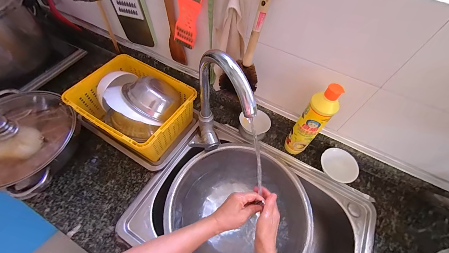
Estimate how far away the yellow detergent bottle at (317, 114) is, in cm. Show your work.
Opposite edges: (340, 85), (285, 149)
Real size ≈ 21.0 cm
Size in the image = √((340 - 285)² + (149 - 85)²) = 84 px
Focal length ≈ 200 px
Distance from the camera = focal length · real size / size in the image = 200 · 21.0 / 84 = 50.0 cm
